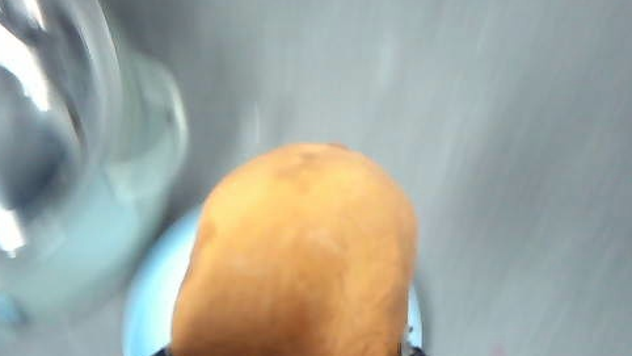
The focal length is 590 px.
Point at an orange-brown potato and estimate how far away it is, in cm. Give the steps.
Pixel: (291, 313)
Opposite edges: (174, 324), (398, 348)
Apparent size = sqrt((398 - 174)**2 + (348 - 324)**2) = 225 px
Physical size ~ 5.7 cm
Distance from the camera = focal length * physical size / apparent size = 590 * 5.7 / 225 = 14.9 cm
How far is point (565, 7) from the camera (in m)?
0.476
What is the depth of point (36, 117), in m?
0.453
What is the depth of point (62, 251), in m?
0.336
